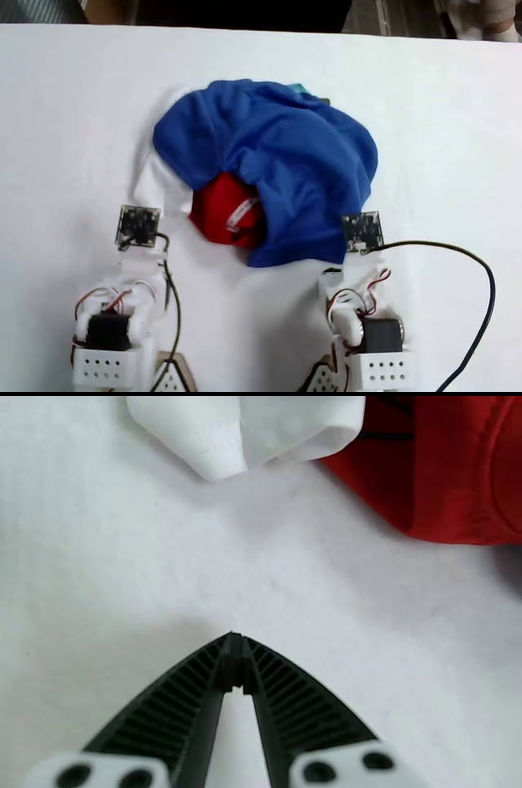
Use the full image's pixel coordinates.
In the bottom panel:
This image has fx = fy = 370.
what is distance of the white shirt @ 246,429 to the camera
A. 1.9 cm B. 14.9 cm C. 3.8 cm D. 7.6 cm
B
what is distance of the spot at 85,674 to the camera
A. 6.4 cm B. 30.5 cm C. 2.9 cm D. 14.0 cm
D
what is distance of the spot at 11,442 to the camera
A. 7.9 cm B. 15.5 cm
B
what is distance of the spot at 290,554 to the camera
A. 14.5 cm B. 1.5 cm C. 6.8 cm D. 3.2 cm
A
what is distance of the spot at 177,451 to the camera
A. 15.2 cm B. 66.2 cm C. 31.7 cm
A
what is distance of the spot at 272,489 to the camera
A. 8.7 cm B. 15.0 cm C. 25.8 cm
B
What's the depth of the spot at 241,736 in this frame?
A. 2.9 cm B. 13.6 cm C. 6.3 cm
B
